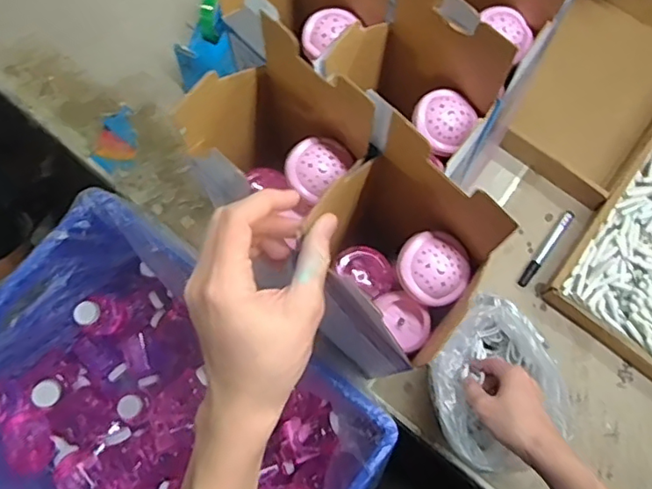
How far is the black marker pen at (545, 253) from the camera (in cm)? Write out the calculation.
Edge pixels: (571, 211), (519, 286)
Actual size across the view ≈ 13.4 cm
Size in pixels = √((571 - 519)² + (286 - 211)²) = 91 px
Focal length ≈ 570 px
Distance = focal length × actual size / size in pixels = 570 × 13.4 / 91 = 83.9 cm
